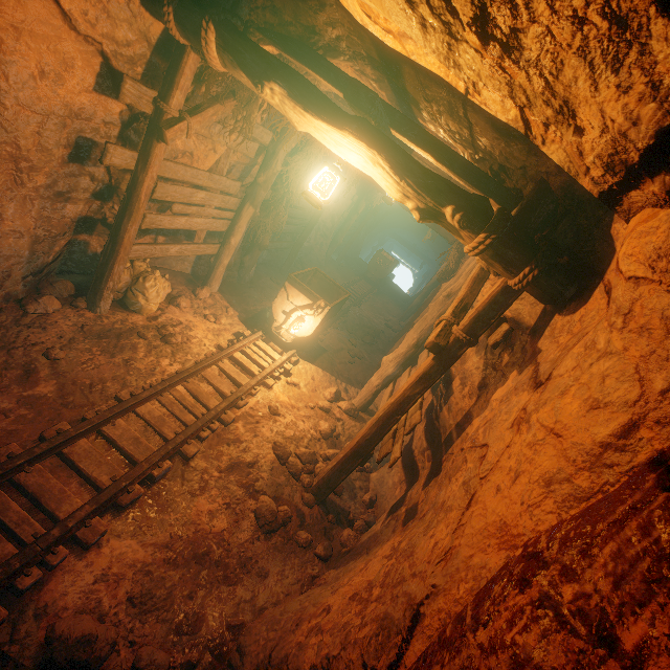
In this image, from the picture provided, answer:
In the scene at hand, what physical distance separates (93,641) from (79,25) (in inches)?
197

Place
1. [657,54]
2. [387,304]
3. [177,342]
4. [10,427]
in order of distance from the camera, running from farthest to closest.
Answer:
[387,304] > [177,342] > [10,427] > [657,54]

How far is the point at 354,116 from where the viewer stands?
293cm

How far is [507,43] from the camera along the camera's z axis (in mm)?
1428

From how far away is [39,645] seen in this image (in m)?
2.34

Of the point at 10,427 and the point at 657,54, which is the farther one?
the point at 10,427

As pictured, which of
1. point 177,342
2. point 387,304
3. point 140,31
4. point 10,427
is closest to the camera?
point 10,427

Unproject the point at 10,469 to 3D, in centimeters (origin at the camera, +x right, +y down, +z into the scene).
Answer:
(-270, 112, 279)

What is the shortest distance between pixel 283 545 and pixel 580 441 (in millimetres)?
3394

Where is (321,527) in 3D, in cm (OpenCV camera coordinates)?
(-17, 247, 431)

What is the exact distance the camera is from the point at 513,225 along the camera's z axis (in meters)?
2.97

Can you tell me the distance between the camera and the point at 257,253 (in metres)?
7.95

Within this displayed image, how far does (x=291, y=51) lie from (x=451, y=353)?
356cm

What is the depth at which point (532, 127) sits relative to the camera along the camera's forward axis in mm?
1728

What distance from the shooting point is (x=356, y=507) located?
5.00 m

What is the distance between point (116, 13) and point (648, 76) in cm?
435

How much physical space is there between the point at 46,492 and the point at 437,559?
3217mm

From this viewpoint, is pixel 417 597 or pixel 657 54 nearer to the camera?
pixel 657 54

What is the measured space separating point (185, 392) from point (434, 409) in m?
3.51

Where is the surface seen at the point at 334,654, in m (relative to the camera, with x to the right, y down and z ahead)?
(0.00, 2.03, 2.13)

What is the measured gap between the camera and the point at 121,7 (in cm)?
320

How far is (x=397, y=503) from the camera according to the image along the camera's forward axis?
162 inches
